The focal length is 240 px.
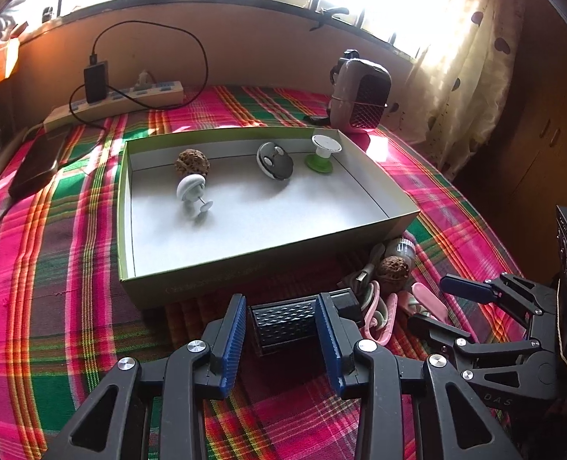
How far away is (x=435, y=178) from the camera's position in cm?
37.1

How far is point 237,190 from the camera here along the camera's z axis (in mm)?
209

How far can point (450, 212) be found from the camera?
0.973ft

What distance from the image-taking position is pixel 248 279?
14.7cm

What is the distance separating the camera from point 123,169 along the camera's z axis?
5.84 inches

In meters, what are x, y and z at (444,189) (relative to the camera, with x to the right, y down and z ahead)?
(0.282, -0.074, 0.349)

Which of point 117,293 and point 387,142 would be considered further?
point 387,142

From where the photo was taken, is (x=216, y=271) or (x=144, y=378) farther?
(x=216, y=271)

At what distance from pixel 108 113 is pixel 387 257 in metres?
0.423

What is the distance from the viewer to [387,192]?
23.3 centimetres

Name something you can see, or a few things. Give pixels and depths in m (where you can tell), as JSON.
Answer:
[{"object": "dark phone", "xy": [39, 160]}, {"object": "green-and-white spool", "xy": [321, 154], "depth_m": 0.250}, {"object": "walnut", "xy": [192, 162], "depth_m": 0.183}, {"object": "white knob", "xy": [192, 191], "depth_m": 0.172}, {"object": "shallow green box", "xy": [218, 282], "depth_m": 0.132}, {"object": "black disc", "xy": [275, 162], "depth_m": 0.223}]

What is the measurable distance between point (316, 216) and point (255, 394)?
15.2 cm

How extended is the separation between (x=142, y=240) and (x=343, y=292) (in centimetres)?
14.1

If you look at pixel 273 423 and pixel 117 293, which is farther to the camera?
pixel 117 293

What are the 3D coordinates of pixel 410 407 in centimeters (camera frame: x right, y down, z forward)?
(8.6, 11.8, 11.1)

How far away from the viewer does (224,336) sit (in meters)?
0.083

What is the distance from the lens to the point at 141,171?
0.197 metres

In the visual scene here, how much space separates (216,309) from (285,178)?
0.462ft
